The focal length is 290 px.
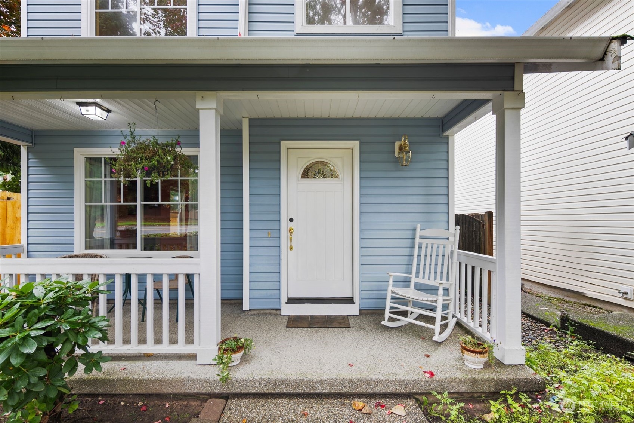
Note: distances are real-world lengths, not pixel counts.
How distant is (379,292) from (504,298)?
1410 mm

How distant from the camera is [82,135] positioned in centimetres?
385

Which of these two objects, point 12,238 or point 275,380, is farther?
point 12,238

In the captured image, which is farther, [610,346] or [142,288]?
[142,288]

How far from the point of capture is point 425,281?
3.14 m

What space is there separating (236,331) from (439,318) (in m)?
1.92

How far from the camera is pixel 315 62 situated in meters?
2.16

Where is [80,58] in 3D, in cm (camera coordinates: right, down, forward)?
(-167, -108, 208)

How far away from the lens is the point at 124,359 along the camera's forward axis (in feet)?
7.62

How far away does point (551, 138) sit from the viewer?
4684 millimetres

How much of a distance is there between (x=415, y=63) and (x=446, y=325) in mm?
2561

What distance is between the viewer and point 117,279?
2.30 meters

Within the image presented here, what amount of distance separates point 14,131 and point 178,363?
143 inches

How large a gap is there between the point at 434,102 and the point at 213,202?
7.54 ft

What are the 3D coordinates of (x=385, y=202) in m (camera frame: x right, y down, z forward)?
(0.81, -0.11, 3.48)

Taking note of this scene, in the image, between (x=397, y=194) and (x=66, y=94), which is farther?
(x=397, y=194)

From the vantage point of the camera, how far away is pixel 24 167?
12.6 feet

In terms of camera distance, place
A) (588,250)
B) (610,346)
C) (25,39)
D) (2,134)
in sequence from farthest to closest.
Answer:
(588,250)
(2,134)
(610,346)
(25,39)

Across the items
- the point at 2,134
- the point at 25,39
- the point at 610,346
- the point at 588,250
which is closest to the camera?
the point at 25,39

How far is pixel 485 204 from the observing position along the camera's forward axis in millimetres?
6262

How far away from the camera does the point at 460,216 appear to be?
455 cm

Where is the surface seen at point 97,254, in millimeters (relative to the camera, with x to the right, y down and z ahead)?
(-2526, 490, 3385)

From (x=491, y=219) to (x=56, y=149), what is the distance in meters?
5.78
